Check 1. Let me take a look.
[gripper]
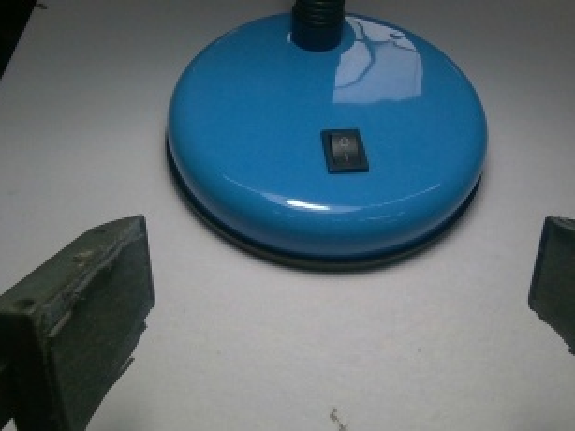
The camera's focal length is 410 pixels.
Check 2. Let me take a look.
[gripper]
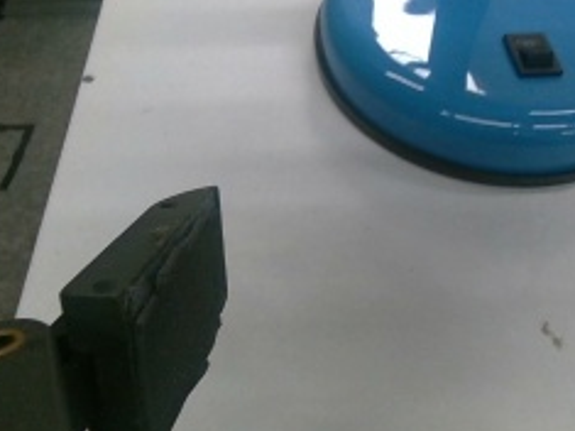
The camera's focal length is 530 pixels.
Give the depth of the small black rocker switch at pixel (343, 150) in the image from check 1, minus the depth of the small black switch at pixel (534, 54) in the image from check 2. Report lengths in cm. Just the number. -2.6
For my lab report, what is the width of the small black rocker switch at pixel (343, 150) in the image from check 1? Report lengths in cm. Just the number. 1.4
